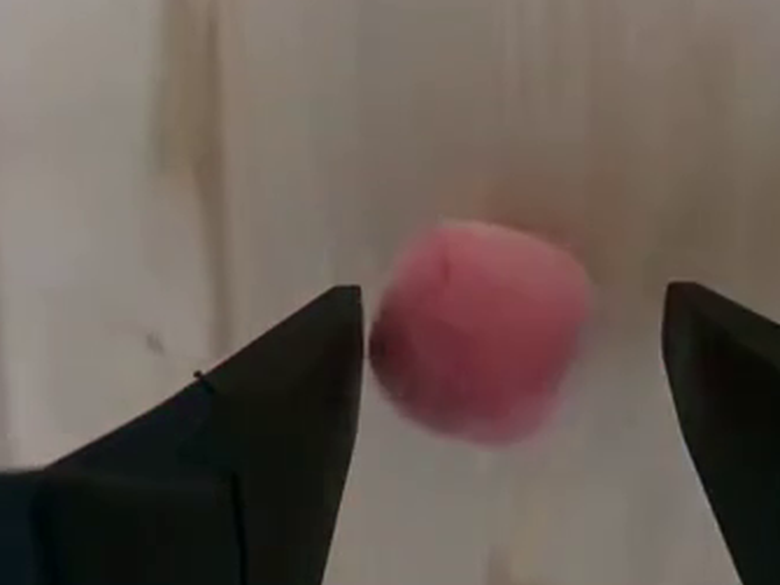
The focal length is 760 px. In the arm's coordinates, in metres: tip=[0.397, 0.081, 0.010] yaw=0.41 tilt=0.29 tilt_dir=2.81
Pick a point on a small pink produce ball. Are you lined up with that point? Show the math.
Small pink produce ball: at (485, 308)
Where the gripper would land: (511, 314)
Gap right in the picture ~ -0.003 m
Gap up in the picture ~ 0.001 m
Picture right, in the arm's axes = (cos(yaw), sin(yaw)) = (cos(0.41), sin(0.41)) = (0.917, 0.399)
Picture up, in the arm's axes = (-sin(yaw), cos(yaw)) = (-0.399, 0.917)
Move = gap right * picture right + gap up * picture up = -0.003 * (0.917, 0.399) + 0.001 * (-0.399, 0.917) = (-0.003, 0.000) m
New position = tip + move = (0.397, 0.081) + (-0.003, 0.000) = (0.394, 0.081) m
Distance to move = sqrt((-0.003)**2 + 0.000**2) = 0.003 m
Lined up (within 0.02 m)? 0.003 < 0.02, so yes
